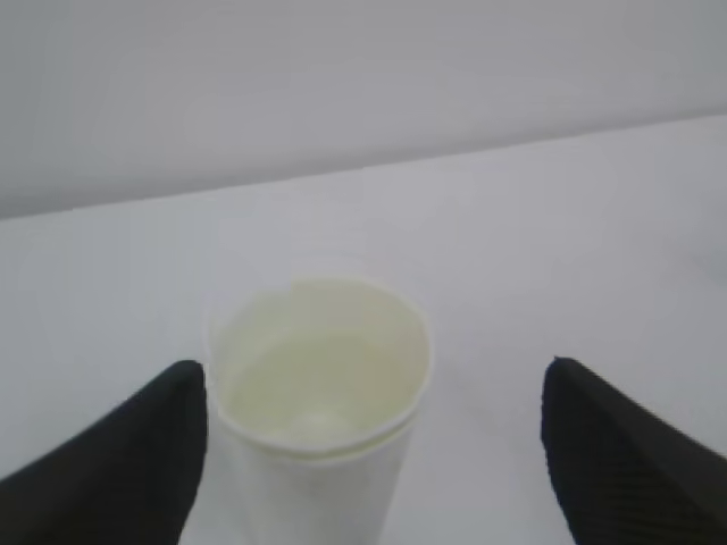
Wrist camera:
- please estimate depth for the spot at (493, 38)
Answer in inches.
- approximately 17.0 inches
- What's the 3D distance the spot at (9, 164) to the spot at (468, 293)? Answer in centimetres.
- approximately 30.7 centimetres
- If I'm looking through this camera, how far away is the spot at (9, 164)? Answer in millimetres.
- approximately 369 millimetres
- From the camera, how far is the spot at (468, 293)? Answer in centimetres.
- approximately 32.0 centimetres
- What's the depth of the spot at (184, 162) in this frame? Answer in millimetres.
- approximately 412 millimetres
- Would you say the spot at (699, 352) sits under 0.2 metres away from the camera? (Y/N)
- N
